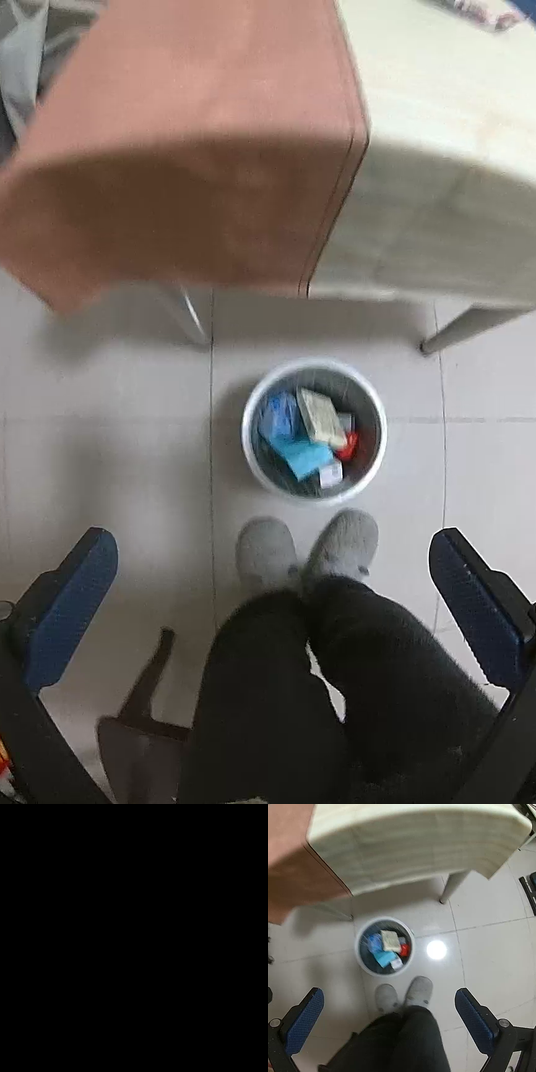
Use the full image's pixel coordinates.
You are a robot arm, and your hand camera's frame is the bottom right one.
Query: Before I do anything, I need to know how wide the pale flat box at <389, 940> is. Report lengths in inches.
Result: 3.0 inches
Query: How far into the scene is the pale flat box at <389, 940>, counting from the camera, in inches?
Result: 27.3 inches
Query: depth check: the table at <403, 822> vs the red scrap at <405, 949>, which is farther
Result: the red scrap
